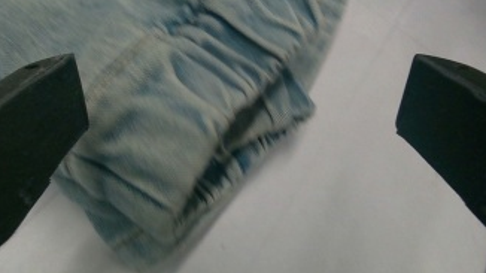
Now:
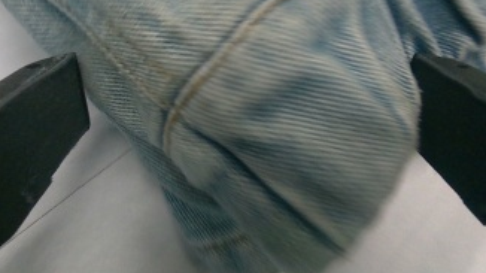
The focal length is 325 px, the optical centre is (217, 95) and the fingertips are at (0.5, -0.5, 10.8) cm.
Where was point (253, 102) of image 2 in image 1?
[105, 130]
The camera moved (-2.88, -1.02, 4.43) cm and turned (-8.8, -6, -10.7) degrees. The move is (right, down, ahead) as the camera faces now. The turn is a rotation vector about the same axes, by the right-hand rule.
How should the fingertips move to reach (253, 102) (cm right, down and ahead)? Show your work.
Same point in image 1: (105, 130)
Lens distortion: small
With the camera's turn undone = (105, 130) rotated by (8.8, 6, 10.7) degrees = (142, 62)
Disparity in x = 142 - 253 = -111 px
Pixels from centre = 142 - 217 = -75 px
Depth = (focal length × move right - pixels from centre × move ahead) / disparity = (325 × (-2.88) - (-75) × 4.43) / (-111) = (-936 - (-332.25)) / (-111) = -603.75 / (-111) = 5.4 cm
Right of the camera = (x - centre x) × depth / focal length = (253 - 217) × 5.4 / 325 = 0.6 cm
Down from the camera = (y - centre y) × depth / focal length = (102 - 95) × 5.4 / 325 = 0.1 cm
From the fingertips = (right, down, depth) - fingertips = (0.6, 0.1, 5.4) - (0.5, -0.5, 10.8) = (0.1, 0.6, -5.4) cm
Would the fingertips close on that exact spot? no
